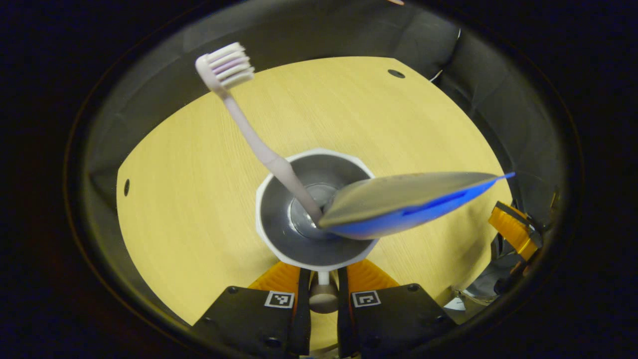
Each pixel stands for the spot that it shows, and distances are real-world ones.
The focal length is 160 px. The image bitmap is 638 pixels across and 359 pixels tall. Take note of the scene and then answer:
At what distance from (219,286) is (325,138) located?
31.8 centimetres

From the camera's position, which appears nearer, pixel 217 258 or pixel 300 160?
pixel 300 160

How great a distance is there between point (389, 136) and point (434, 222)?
7.10 inches

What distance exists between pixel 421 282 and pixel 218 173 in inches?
15.22

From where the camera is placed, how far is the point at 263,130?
0.237 metres

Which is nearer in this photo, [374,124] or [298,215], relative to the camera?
[298,215]

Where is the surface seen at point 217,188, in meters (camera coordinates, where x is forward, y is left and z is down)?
(0.207, 0.155, 0.009)

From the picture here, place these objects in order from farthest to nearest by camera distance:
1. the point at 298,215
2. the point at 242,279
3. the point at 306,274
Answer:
the point at 242,279 > the point at 298,215 > the point at 306,274

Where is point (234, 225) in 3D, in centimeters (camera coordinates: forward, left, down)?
(19.2, 11.8, 6.7)

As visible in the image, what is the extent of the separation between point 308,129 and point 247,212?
168mm

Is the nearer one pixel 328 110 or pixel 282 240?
pixel 282 240

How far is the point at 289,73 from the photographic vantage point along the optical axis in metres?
0.288

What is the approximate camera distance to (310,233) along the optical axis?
0.139m

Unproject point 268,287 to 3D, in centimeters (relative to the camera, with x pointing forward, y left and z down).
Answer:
(7.6, 3.2, 7.5)

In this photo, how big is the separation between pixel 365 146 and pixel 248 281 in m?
0.288

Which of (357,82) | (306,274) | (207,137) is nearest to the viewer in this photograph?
(306,274)

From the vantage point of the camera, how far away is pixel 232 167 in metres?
0.217

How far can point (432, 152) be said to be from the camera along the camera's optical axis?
0.780 feet

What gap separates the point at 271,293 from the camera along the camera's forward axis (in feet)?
0.213

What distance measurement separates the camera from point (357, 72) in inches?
11.66

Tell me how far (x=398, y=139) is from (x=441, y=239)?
208 millimetres

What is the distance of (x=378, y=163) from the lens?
0.226 metres

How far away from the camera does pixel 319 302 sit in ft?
0.233
